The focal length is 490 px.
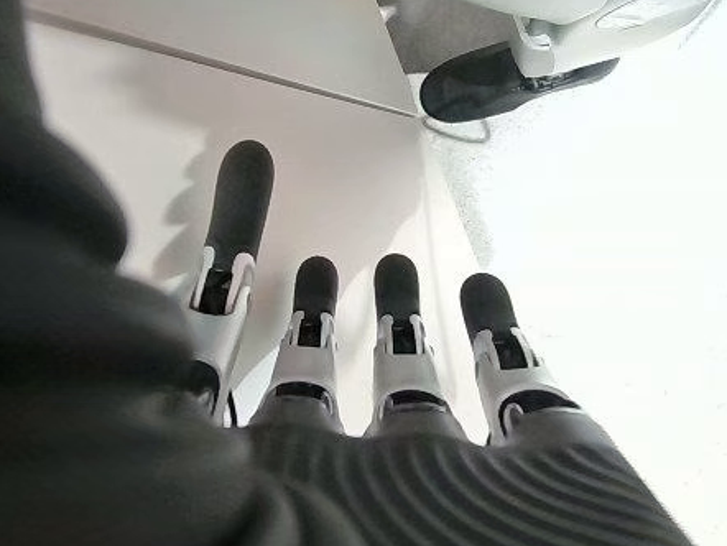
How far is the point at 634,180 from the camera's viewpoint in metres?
0.51

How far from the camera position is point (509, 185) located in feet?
1.76

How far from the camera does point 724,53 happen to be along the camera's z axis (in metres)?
0.46

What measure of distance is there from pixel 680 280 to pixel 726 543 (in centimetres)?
30.3

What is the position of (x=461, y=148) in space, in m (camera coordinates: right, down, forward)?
(0.103, -0.133, 0.537)

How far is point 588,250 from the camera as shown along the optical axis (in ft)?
1.75

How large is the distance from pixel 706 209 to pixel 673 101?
0.11 metres

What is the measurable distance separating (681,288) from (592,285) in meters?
0.08

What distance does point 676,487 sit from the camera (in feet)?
1.84

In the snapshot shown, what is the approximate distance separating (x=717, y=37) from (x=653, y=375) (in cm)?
32.8

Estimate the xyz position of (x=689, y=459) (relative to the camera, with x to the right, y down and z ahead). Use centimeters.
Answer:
(35.1, 20.2, 55.2)

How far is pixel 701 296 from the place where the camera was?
1.694 ft

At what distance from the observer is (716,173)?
488 millimetres

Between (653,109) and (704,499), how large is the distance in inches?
16.44

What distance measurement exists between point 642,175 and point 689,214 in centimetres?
5.8

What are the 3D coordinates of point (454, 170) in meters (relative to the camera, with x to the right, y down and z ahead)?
(0.097, -0.111, 0.541)

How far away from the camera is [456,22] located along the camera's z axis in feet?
1.66

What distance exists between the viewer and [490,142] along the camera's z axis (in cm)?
53.1
